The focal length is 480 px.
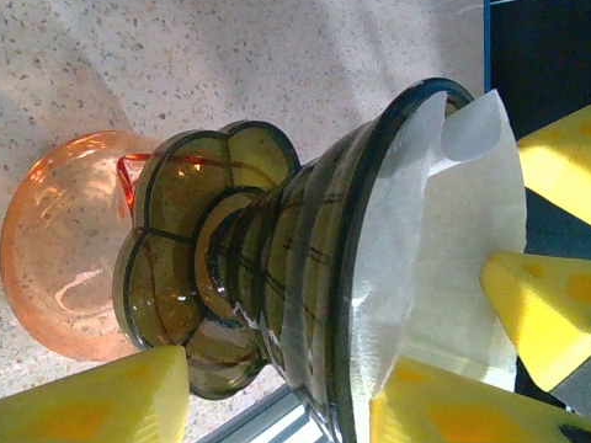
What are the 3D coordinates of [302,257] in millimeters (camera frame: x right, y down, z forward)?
(1, 7, 98)

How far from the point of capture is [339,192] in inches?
3.59

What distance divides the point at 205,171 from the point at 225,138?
0.01 m

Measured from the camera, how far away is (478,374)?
0.16 meters

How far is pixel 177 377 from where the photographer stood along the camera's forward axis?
84 millimetres

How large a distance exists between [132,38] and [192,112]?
51 mm

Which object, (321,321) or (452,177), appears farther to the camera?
(452,177)

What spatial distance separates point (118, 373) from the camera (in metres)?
0.08

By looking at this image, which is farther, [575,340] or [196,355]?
[196,355]

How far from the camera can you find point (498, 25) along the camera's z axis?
0.69 metres

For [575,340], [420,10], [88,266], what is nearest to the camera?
[575,340]

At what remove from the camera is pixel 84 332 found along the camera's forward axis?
0.717 feet

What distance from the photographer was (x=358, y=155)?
0.09 m

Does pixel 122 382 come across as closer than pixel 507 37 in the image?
Yes

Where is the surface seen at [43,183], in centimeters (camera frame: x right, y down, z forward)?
(-10.6, -1.6, 19.4)

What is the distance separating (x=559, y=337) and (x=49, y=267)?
18.9 centimetres

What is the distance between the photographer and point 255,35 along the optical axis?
0.30 meters

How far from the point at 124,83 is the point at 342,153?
16.5cm

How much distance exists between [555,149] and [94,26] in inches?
7.97

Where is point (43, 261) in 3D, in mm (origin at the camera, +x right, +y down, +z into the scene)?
(-107, 17, 197)

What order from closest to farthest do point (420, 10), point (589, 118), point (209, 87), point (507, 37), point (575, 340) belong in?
1. point (575, 340)
2. point (589, 118)
3. point (209, 87)
4. point (420, 10)
5. point (507, 37)

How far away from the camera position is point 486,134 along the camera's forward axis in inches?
4.38

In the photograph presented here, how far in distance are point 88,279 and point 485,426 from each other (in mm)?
192
